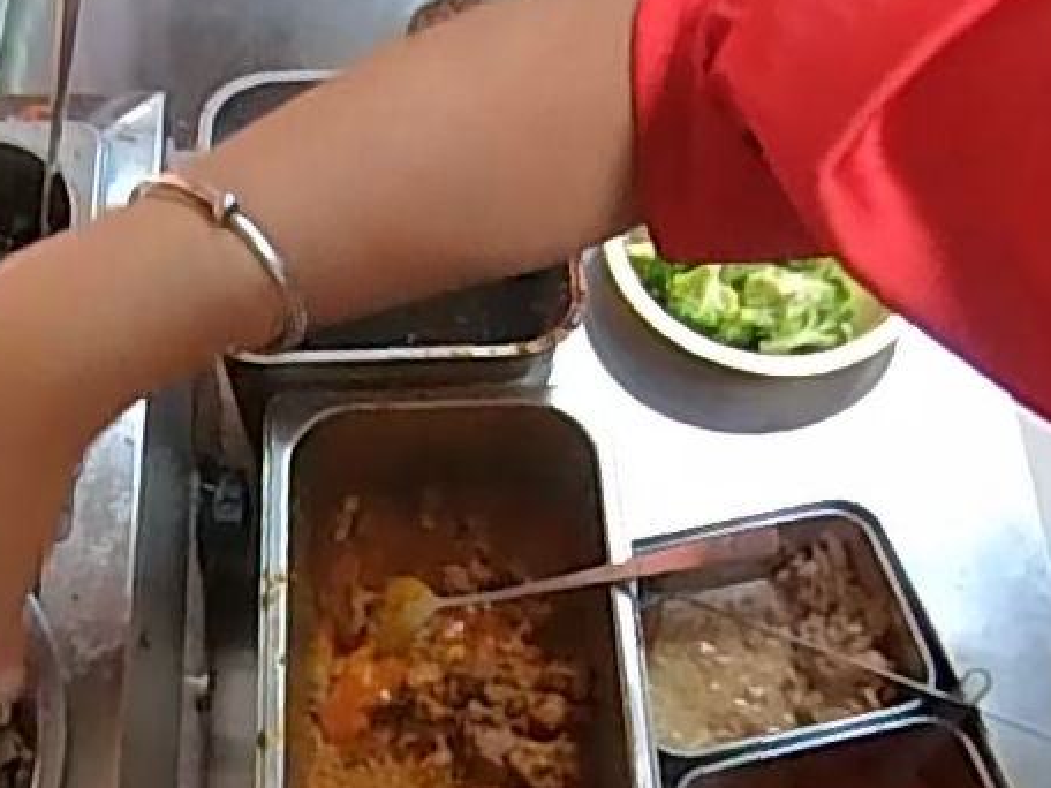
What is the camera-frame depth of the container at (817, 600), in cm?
62.7
